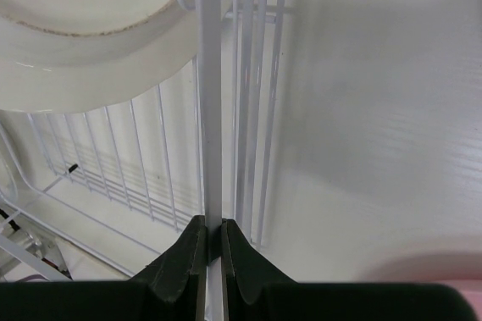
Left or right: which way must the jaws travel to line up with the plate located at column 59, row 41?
left

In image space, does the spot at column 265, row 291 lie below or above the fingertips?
below

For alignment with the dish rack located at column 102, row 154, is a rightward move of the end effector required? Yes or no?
no

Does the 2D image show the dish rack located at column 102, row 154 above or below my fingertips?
above

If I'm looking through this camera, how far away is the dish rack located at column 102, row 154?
35.2 centimetres

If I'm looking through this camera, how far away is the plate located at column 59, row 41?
10.2 centimetres

